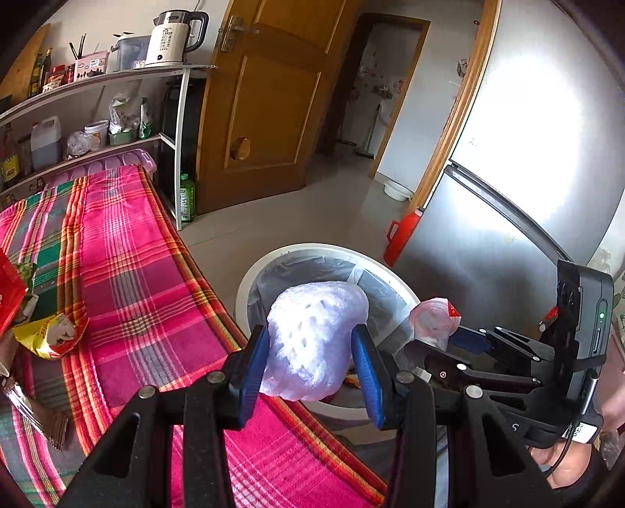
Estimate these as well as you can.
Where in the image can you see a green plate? not in view
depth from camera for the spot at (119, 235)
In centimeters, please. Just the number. 19.3
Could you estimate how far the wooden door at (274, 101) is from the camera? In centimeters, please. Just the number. 97.3
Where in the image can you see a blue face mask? no blue face mask in this image
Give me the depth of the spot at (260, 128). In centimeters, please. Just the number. 103.8
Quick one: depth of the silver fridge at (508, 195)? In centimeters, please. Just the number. 41.0
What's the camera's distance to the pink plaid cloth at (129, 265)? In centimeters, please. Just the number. 17.5
